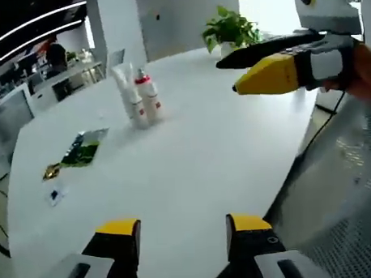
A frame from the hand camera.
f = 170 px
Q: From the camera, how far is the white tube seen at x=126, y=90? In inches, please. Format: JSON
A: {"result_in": 16.2}
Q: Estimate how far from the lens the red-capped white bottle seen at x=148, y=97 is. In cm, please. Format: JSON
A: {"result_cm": 44.5}
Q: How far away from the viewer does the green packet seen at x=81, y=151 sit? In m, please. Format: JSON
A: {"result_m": 0.419}
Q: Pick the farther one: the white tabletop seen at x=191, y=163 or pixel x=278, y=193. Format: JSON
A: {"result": "white tabletop seen at x=191, y=163"}
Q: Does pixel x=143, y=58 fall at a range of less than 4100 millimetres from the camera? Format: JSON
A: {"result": true}
